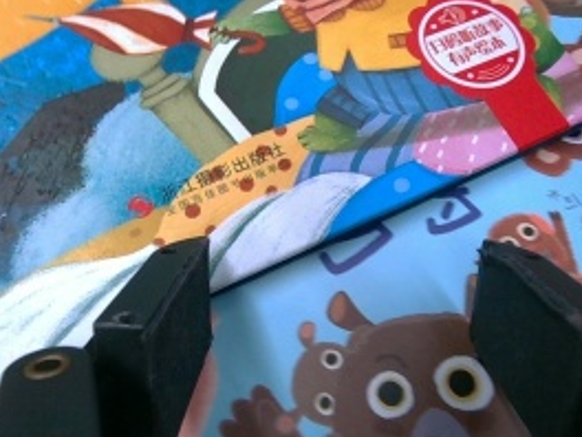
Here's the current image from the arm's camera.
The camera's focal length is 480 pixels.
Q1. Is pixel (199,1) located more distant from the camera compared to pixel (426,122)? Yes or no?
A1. yes

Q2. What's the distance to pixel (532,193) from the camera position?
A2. 125 millimetres

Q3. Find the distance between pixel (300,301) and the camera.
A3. 109 millimetres

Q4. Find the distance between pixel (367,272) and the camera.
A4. 113 millimetres

